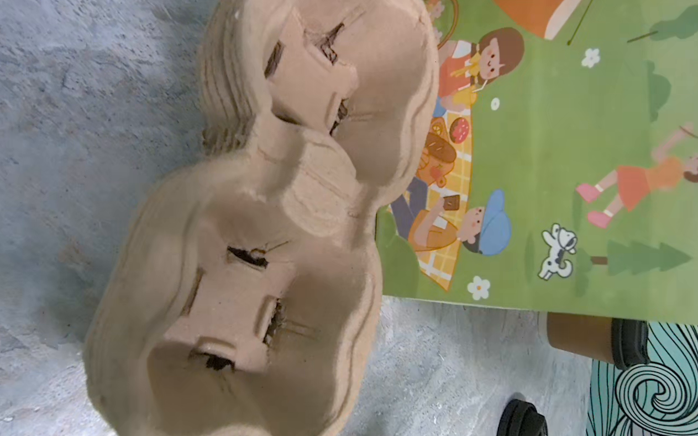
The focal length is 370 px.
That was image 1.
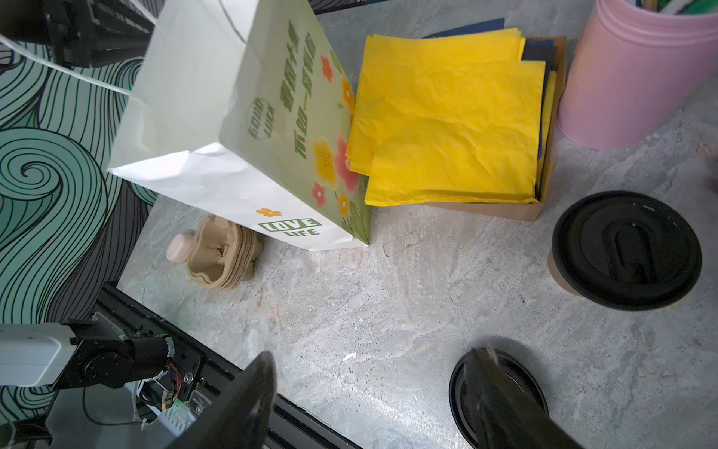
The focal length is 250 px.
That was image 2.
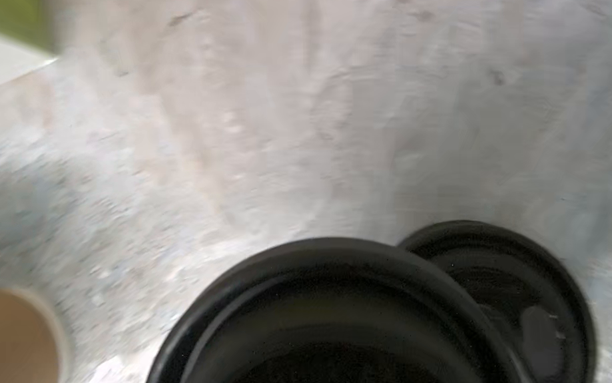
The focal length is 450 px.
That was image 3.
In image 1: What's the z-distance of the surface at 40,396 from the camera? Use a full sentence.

The estimated depth of the surface at 40,396 from the camera is 13.8 cm.

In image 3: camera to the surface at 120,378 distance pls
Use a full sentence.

Measured from the camera, the surface at 120,378 is 23.0 cm away.

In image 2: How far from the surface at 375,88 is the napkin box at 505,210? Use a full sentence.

The surface at 375,88 lies at a distance from the napkin box at 505,210 of about 23.0 cm.

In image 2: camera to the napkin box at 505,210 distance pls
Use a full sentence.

From the look of it, the napkin box at 505,210 is 30.0 cm from the camera.

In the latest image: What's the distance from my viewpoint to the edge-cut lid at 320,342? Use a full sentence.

The z-distance from the camera to the edge-cut lid at 320,342 is 8.0 cm.

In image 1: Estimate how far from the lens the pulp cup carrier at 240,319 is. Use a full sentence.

The pulp cup carrier at 240,319 has a depth from the camera of 16.7 cm.

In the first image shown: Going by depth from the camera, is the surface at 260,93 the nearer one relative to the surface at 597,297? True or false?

true

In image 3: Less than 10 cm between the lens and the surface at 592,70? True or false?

false

